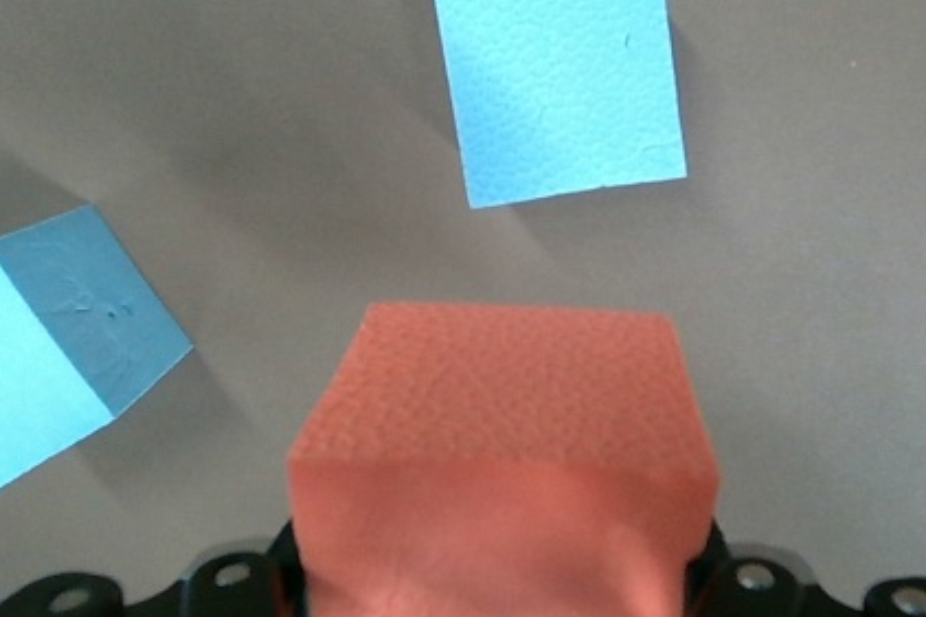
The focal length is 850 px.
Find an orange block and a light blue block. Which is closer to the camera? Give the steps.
Orange block: pixel (505, 470), depth ~ 11.4 cm
Light blue block: pixel (560, 60), depth ~ 22.3 cm
Compare the depths: 11.4 < 22.3
Closer: orange block
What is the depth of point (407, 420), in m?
0.122
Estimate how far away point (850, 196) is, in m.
0.295
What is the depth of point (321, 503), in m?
0.115
